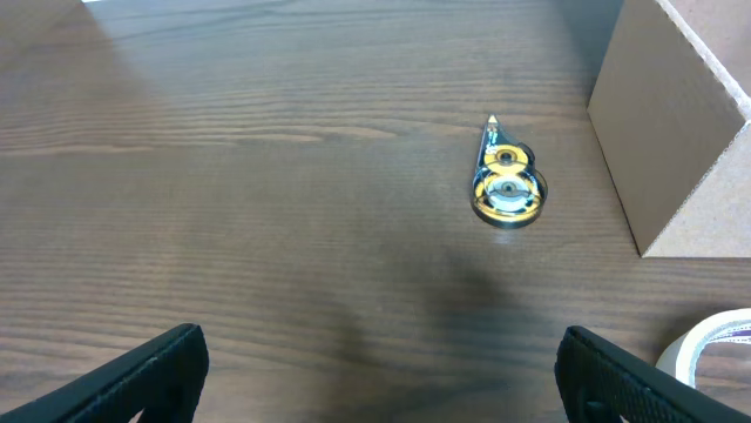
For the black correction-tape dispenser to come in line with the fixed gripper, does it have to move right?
No.
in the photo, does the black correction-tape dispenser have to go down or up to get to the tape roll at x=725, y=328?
Down.
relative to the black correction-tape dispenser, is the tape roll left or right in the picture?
Right.
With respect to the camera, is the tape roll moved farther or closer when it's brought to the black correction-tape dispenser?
Farther.
